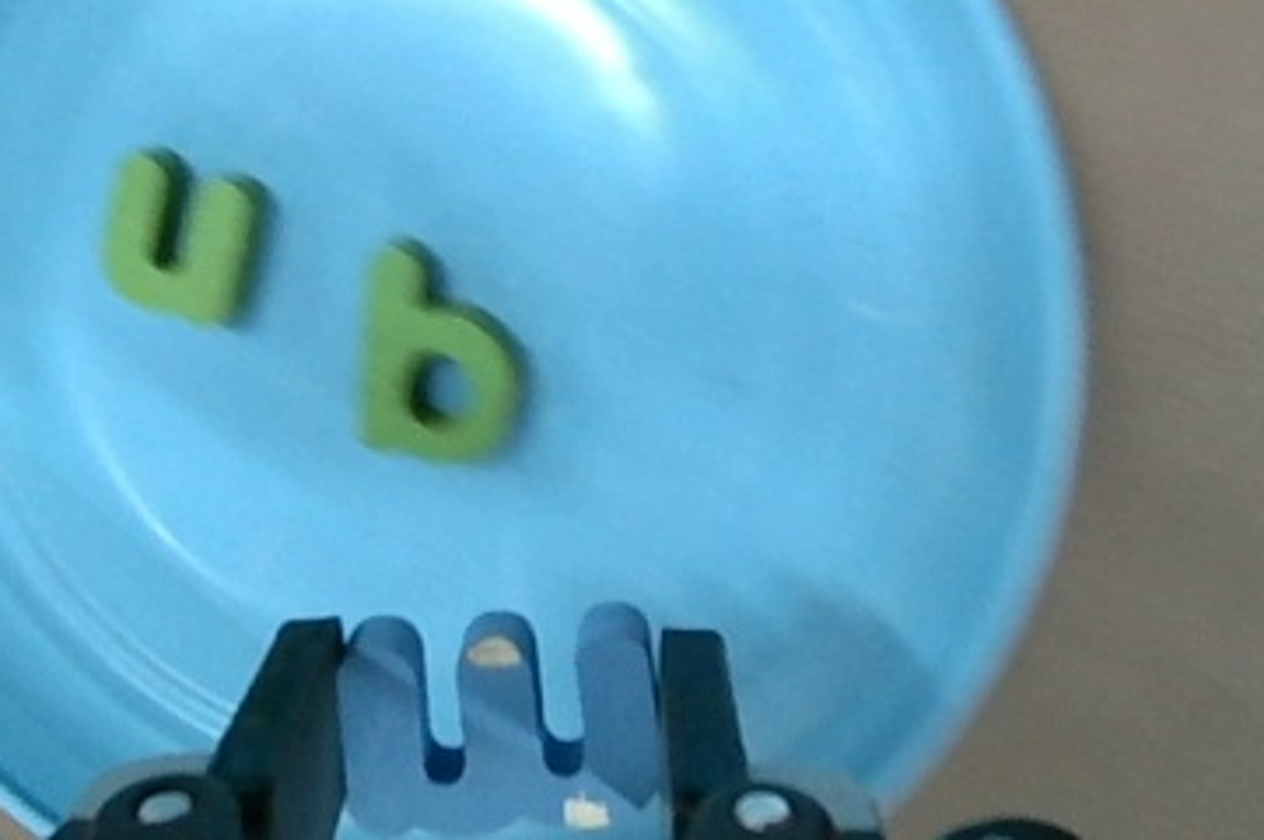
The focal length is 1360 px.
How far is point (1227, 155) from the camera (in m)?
0.188
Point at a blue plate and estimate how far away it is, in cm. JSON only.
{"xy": [386, 138], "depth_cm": 20.4}
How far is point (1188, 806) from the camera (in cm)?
20.5
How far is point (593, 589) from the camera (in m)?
0.207
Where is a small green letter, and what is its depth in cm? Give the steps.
Location: (418, 414)
Opposite edges: (365, 349), (516, 355)
Size in pixels = √((516 - 365)² + (355 - 349)²) = 151 px
Physical size ≈ 2.3 cm
Distance = focal length × physical size / size in pixels = 1360 × 2.3 / 151 = 20.7 cm
